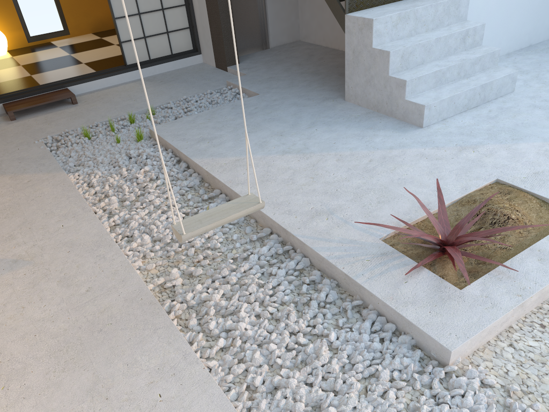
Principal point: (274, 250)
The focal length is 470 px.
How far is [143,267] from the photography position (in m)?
2.75

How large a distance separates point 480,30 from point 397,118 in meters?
1.19

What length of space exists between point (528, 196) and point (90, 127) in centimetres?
386

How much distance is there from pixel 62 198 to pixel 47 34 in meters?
5.48

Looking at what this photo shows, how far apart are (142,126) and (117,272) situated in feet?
7.68

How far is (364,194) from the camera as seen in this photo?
2996 mm

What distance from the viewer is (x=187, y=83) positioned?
5.50 metres

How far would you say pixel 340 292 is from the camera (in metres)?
2.44

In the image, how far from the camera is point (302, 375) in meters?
2.02

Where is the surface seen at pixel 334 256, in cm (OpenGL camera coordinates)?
(32, -3, -251)

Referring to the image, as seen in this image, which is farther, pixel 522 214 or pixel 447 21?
pixel 447 21

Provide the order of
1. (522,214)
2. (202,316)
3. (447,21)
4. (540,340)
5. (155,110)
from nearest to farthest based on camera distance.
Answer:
(540,340)
(202,316)
(522,214)
(447,21)
(155,110)

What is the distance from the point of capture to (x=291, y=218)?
2848 millimetres

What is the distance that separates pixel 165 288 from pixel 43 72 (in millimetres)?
4810

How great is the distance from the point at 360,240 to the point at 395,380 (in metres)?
0.87

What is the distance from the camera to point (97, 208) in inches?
133

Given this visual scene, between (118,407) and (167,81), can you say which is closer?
(118,407)

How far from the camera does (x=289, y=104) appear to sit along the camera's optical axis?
4.44 meters

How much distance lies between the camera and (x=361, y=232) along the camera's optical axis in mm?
2662

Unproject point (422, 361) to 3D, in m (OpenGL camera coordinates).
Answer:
(0.64, -0.48, -2.04)

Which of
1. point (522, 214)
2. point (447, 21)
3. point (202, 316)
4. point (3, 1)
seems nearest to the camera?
point (202, 316)

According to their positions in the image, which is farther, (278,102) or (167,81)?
(167,81)

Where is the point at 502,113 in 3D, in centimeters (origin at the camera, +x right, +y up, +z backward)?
(185, 111, -383)
